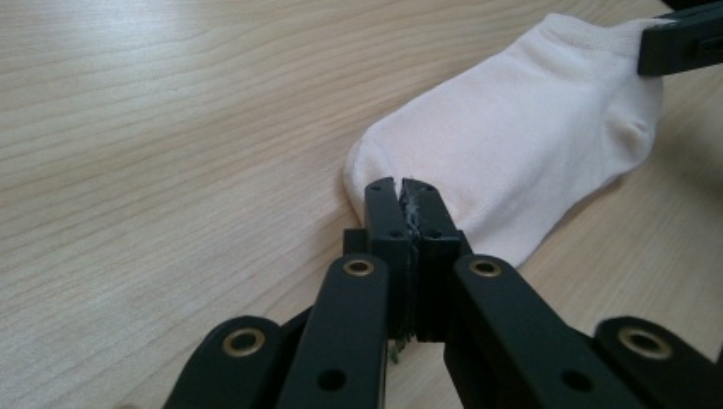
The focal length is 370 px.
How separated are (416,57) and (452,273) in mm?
172

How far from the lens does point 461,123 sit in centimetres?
16.3

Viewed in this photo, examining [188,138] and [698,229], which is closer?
[188,138]

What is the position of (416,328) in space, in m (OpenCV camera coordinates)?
(0.013, 0.029, 0.087)

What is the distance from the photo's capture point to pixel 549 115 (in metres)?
0.170

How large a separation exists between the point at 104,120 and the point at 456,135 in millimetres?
137

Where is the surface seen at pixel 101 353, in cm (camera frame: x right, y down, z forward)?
(-7.1, 4.0, 10.0)

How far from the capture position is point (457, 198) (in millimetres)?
136

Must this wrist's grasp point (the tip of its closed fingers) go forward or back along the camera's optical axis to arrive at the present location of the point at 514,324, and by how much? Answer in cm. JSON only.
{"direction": "back", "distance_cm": 5.5}

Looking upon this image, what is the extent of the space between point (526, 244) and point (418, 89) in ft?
0.320

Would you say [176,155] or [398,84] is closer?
[176,155]

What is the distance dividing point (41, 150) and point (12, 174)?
0.036 feet

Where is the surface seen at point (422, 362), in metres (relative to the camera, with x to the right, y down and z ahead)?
(0.021, 0.054, 0.126)

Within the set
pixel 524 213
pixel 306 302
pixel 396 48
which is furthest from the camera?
pixel 396 48

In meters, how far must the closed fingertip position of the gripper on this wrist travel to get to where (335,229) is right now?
0.034

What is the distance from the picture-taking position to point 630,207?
0.206 meters

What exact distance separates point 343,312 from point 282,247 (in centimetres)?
7.3

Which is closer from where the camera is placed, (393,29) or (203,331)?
(203,331)

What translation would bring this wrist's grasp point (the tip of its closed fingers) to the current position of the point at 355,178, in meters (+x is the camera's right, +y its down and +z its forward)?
(-0.012, -0.017, 0.022)

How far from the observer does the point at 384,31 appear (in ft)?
0.711

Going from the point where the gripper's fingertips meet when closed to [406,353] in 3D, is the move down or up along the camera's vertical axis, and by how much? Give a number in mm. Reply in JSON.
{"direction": "down", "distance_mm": 43}

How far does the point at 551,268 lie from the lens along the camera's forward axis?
16.5cm

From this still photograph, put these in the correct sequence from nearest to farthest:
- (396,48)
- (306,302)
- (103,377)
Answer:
(103,377) < (306,302) < (396,48)

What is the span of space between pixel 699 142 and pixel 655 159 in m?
0.068

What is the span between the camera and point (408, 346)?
0.128 meters

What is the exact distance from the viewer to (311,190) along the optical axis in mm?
147

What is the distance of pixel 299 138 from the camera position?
0.157m
